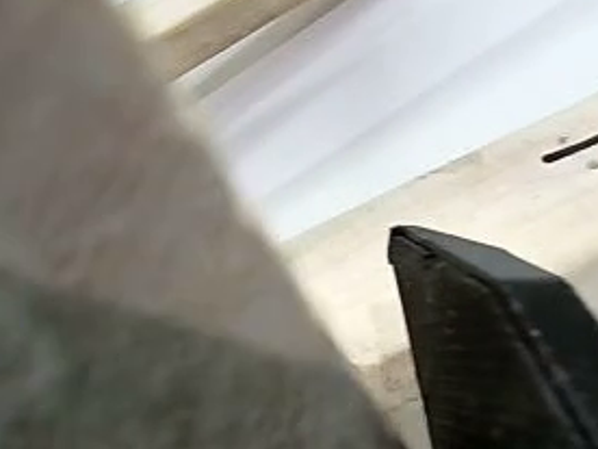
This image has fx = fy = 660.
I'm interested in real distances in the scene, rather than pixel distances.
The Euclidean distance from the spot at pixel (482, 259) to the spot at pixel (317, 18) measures 197 millimetres.
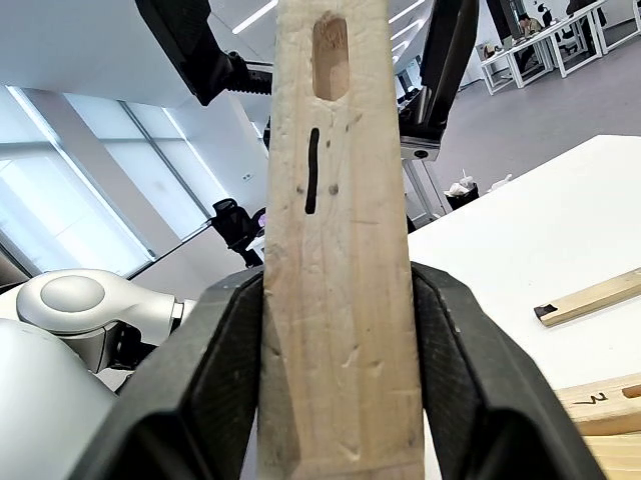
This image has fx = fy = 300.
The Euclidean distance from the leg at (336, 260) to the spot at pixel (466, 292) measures 30 millimetres.
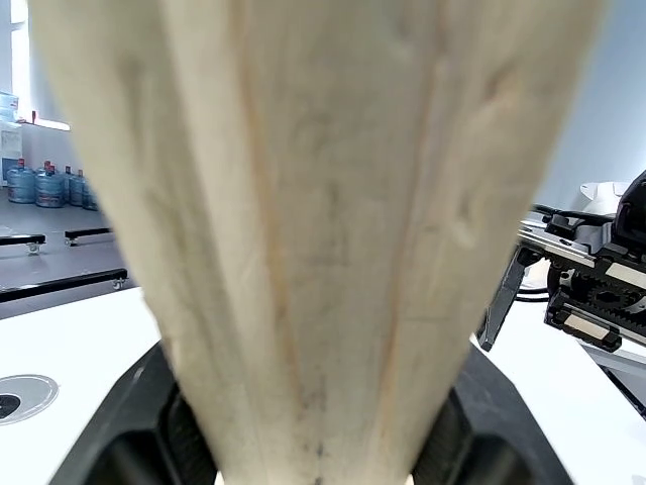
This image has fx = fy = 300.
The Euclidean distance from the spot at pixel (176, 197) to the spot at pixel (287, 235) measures 34 millimetres.
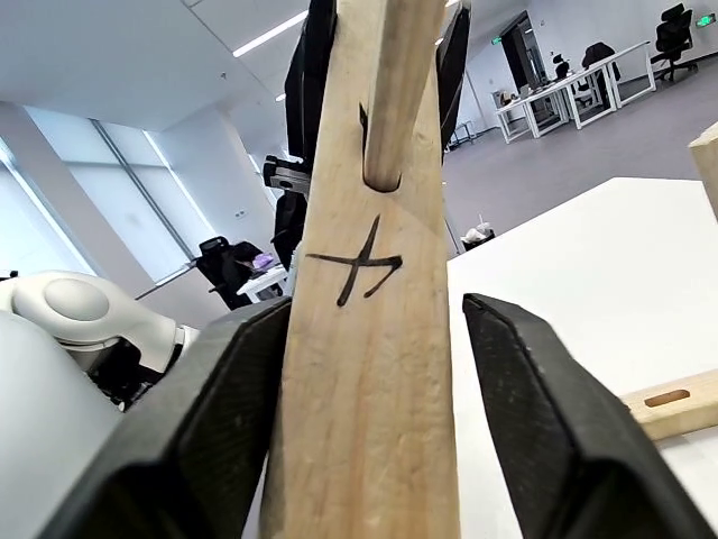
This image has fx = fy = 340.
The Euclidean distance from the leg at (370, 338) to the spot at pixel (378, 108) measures 58 millimetres.
